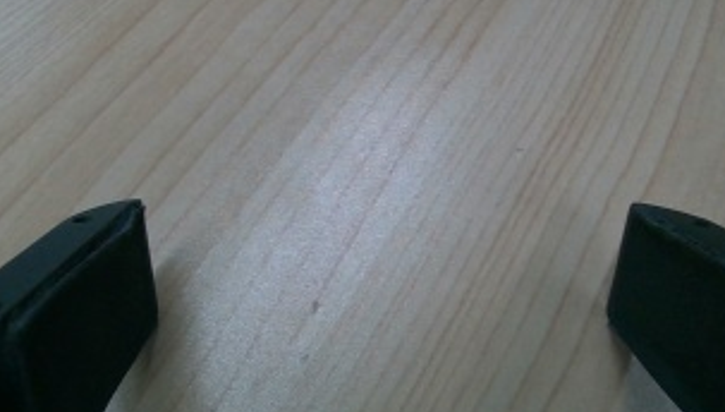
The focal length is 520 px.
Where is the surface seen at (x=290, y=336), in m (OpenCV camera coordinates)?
(-0.014, 0.025, 0.097)

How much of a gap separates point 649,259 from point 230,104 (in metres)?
0.090

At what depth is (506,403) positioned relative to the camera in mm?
94

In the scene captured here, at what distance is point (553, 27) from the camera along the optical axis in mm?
135

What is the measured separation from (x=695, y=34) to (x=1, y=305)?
0.159 m

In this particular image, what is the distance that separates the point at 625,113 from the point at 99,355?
0.120m

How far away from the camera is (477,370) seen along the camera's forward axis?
3.79 inches

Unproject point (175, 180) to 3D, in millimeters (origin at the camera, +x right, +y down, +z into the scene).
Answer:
(-40, -5, 111)

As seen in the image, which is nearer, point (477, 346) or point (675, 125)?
point (477, 346)

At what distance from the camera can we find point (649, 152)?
4.70 inches

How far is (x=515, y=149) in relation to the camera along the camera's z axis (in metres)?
0.118

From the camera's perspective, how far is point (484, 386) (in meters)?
0.095

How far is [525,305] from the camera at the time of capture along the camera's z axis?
0.102 meters

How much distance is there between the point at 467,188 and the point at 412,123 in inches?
0.78

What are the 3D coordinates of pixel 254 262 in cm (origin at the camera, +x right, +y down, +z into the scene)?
(-2.2, 1.1, 10.4)

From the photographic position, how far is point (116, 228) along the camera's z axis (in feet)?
0.261

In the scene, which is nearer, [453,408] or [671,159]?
[453,408]

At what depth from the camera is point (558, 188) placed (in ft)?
0.375

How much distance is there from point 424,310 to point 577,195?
1.70 inches

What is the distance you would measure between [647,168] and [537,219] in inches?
1.16

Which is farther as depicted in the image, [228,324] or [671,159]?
[671,159]
